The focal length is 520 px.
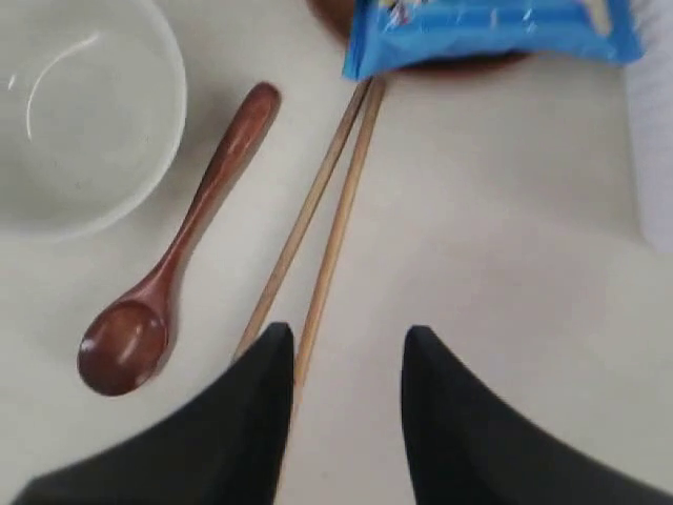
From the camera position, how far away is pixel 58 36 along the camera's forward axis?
0.262 meters

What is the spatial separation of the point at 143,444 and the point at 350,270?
204 mm

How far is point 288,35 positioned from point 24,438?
259 mm

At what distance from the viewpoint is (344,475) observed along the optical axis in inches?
10.60

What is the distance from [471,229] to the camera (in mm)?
265

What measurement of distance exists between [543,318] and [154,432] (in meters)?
0.232

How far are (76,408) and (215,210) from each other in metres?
0.131

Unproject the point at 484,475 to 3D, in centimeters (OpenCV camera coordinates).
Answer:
(1.7, 2.9, 6.1)

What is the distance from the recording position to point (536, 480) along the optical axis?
0.060m

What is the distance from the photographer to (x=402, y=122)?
26.7 centimetres

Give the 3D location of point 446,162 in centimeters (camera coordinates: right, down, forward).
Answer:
(5.7, -3.6, 26.6)

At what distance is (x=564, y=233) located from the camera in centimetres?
26.3

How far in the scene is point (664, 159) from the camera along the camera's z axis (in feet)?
0.775

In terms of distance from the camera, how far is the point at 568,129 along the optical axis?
10.38 inches

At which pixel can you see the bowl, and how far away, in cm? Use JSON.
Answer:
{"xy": [74, 105], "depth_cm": 27.0}

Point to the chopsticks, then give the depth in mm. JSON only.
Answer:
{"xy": [335, 234], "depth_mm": 268}
